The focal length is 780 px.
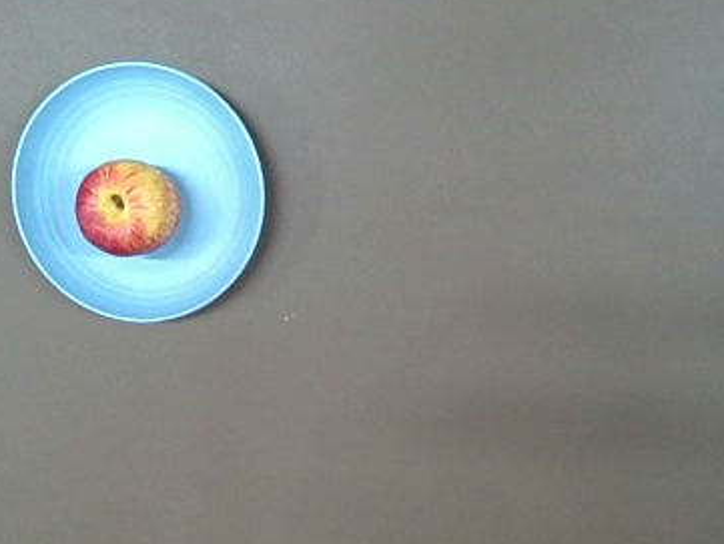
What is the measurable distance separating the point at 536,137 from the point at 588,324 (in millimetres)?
155

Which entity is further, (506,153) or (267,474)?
(267,474)

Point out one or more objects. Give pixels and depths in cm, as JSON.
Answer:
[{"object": "blue plate", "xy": [205, 189], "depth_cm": 61.9}, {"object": "apple", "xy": [125, 207], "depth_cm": 56.7}]

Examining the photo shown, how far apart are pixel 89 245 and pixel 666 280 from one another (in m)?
0.464

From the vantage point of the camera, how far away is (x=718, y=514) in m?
0.646

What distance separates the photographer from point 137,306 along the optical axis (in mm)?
622

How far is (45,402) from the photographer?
0.653m

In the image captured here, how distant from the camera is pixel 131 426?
25.72 inches

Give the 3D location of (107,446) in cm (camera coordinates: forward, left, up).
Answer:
(65.6, 21.9, -15.0)

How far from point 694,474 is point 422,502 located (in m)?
0.229

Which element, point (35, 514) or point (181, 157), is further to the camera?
point (35, 514)

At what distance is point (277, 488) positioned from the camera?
2.152 ft

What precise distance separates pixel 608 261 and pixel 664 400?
0.125 m

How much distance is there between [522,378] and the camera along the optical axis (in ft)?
2.090

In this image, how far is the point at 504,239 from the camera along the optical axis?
0.623 metres

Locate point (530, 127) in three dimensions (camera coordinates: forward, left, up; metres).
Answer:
(0.612, -0.130, 0.111)

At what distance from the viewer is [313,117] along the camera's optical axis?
2.023 feet
